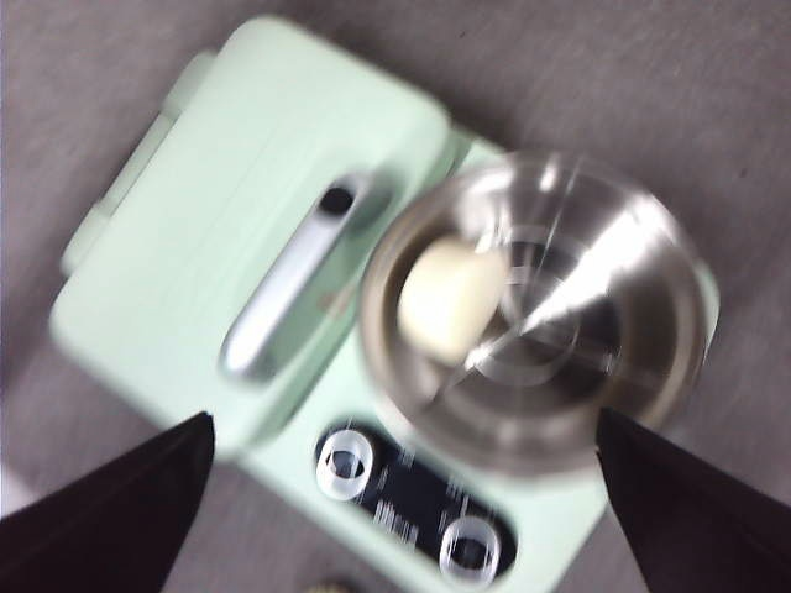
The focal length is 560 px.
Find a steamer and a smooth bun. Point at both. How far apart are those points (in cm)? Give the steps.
Steamer: at (643, 372), depth ≈ 26.1 cm
Smooth bun: at (451, 298), depth ≈ 25.7 cm
Offset across the image ≈ 9.6 cm
Depth offset = 26.1 - 25.7 = 0.4 cm
Straight-line distance = √(offset across the image² + depth offset²) = √(9.6² + 0.4²) = 9.6 cm
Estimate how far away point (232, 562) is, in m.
0.394
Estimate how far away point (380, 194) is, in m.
0.299
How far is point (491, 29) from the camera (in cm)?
41.5
